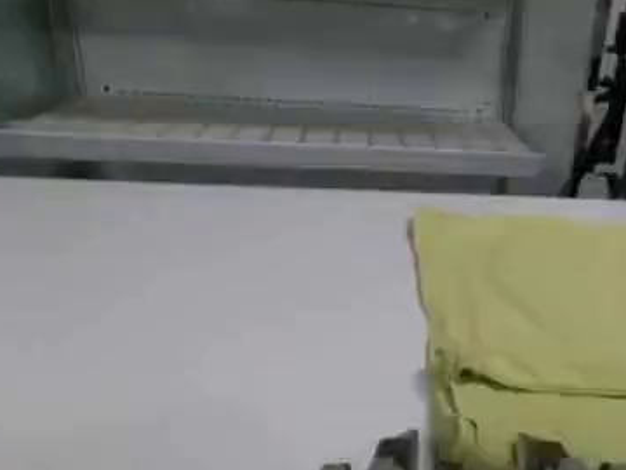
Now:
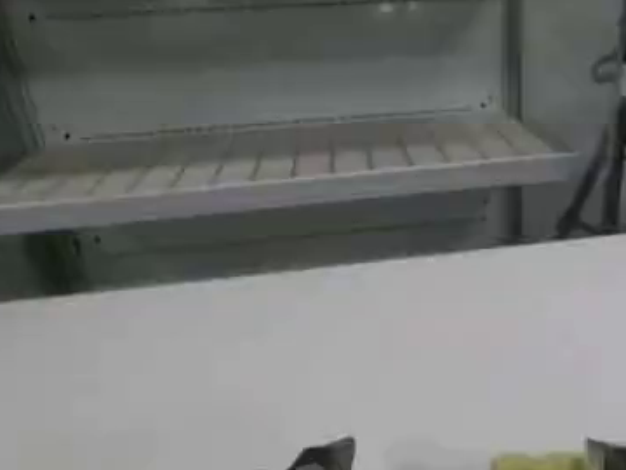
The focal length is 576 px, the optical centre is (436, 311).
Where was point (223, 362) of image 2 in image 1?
[228, 227]
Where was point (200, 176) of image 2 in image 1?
[222, 133]
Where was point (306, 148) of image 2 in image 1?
[316, 125]
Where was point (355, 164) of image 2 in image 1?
[357, 140]
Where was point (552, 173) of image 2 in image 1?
[526, 169]
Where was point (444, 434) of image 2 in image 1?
[372, 275]
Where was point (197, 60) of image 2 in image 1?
[232, 37]
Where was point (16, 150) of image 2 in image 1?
[61, 94]
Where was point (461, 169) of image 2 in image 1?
[447, 155]
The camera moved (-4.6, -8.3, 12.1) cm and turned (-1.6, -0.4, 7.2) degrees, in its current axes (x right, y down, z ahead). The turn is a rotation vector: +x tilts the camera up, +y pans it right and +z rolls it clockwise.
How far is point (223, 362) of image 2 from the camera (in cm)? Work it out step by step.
Same point in image 1: (228, 227)
Lens distortion: small
With the camera's turn undone = (228, 227) rotated by (1.6, 0.4, -7.2) degrees = (222, 237)
Parallax in y = 237 − 362 = -125 px
Pixels from centre = 237 − 311 = -74 px
Depth = (focal length × move down − pixels from centre × move ahead) ÷ parallax = (576 × (-8.3) − (-74) × 12.1) ÷ (-125) = (-4780.8 − (-895.4)) ÷ (-125) = -3885.4 ÷ (-125) = 31.1 cm
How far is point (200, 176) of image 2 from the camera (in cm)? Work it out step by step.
Same point in image 1: (222, 133)
Lens distortion: small
With the camera's turn undone = (222, 133) rotated by (1.6, 0.4, -7.2) degrees = (203, 144)
Parallax in y = 144 − 176 = -32 px
Pixels from centre = 144 − 311 = -167 px
Depth = (focal length × move down − pixels from centre × move ahead) ÷ parallax = (576 × (-8.3) − (-167) × 12.1) ÷ (-32) = (-4780.8 − (-2020.7)) ÷ (-32) = -2760.1 ÷ (-32) = 86.3 cm
